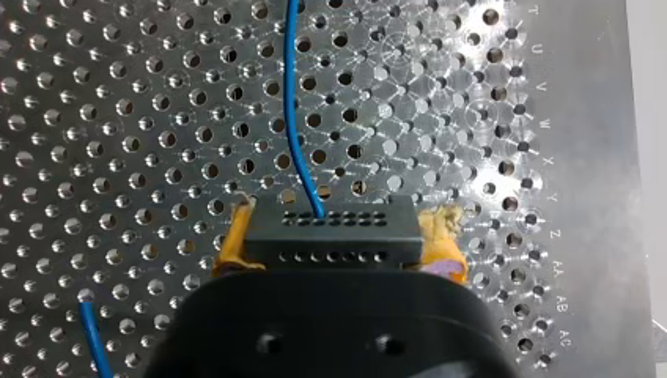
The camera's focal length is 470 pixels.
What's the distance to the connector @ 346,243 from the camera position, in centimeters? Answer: Around 11 centimeters.
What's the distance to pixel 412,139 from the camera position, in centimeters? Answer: Around 26 centimeters.
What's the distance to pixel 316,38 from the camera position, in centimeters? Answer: Around 25 centimeters.
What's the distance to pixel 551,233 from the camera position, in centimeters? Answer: Around 26 centimeters.
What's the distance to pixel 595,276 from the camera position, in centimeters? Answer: Around 26 centimeters.
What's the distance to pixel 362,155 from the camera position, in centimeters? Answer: Around 26 centimeters.
